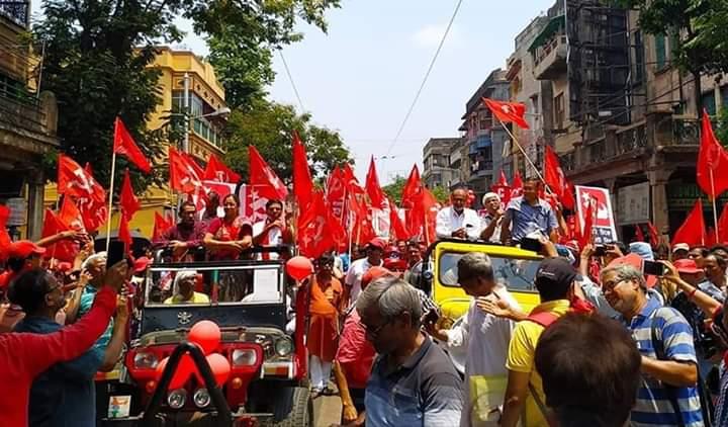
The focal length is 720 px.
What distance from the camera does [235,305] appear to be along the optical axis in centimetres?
648

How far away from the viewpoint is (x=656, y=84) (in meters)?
25.7

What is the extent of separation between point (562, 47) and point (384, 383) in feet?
101

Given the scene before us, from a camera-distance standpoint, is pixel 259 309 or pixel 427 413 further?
pixel 259 309

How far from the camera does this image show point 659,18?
17219 millimetres

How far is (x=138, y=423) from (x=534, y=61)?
1471 inches

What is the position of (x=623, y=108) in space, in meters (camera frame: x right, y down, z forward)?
(9.81, -3.96, 27.28)

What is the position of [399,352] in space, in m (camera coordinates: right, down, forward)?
(0.14, 0.55, 2.87)

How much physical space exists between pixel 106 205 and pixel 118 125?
182 cm

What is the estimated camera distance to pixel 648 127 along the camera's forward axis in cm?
2205

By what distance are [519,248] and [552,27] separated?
93.6 feet

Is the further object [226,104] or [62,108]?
[226,104]

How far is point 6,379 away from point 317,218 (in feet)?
25.0

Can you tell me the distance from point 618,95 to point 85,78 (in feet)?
68.0

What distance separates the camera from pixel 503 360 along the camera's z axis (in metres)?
3.82

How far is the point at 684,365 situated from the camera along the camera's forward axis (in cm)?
334

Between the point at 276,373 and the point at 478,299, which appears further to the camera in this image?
the point at 276,373

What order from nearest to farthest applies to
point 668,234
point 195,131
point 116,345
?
point 116,345 → point 668,234 → point 195,131

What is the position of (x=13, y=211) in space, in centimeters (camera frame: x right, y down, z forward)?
(-862, -4, 1775)

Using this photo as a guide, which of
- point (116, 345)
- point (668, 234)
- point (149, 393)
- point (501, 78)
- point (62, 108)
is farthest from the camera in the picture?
point (501, 78)

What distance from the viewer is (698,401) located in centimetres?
350

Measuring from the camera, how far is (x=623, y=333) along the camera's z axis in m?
1.97

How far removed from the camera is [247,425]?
5328 millimetres
